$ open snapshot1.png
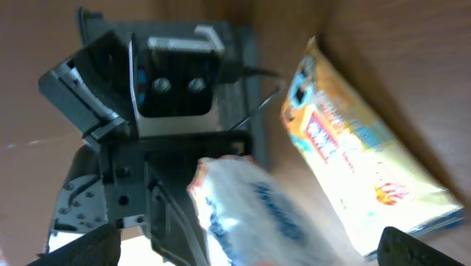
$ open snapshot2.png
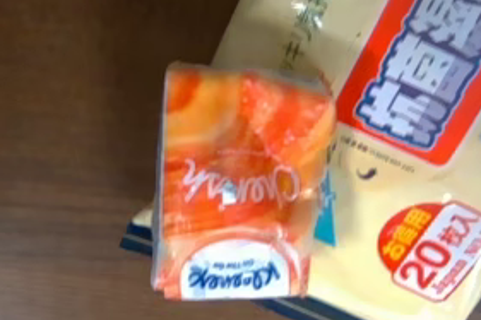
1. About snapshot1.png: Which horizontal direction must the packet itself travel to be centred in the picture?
left
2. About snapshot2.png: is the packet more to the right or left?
right
